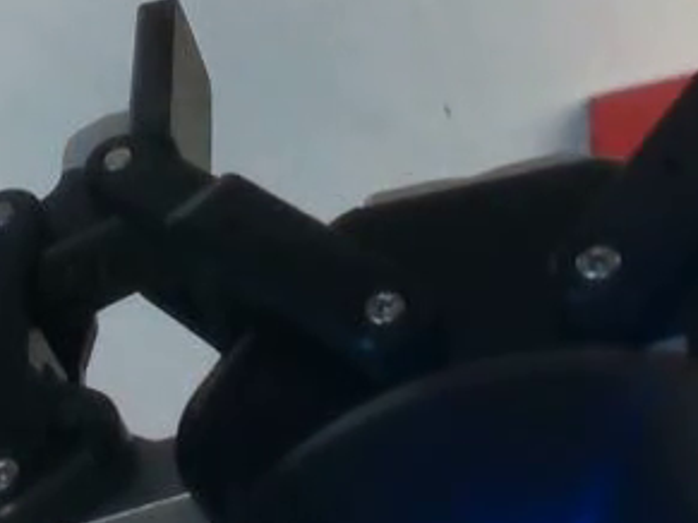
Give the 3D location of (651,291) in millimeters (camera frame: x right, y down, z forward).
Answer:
(27, 3, 134)

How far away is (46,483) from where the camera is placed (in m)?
0.15

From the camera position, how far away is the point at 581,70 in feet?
1.56

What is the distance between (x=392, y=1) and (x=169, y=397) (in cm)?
23.6

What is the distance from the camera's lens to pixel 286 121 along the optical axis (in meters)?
0.50

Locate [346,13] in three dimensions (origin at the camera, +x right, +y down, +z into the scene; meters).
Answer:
(-0.001, -0.080, 0.467)

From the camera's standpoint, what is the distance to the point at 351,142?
50.9cm

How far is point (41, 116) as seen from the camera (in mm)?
514

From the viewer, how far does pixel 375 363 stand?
0.449 ft

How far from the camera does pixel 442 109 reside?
49.4 cm

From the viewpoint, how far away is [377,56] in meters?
0.48

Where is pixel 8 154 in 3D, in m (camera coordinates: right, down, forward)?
(-0.125, -0.039, 0.530)

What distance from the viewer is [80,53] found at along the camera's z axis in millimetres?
490
